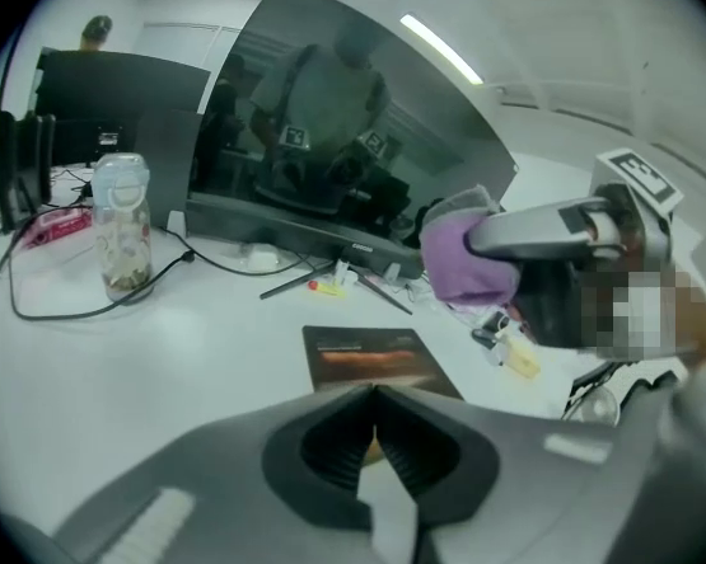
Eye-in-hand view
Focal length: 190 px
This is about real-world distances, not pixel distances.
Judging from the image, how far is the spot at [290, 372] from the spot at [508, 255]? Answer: approx. 24.5 cm
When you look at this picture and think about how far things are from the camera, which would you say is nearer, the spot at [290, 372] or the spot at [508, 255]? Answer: the spot at [508, 255]
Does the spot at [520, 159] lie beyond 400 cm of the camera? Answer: nope
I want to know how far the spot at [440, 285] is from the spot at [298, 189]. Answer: approx. 26.1 cm
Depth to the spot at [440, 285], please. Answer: approx. 12.3 cm
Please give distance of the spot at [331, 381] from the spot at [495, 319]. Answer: approx. 53.9 cm
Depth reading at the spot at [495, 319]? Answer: approx. 49.2 cm
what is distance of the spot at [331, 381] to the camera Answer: approx. 22.2 cm
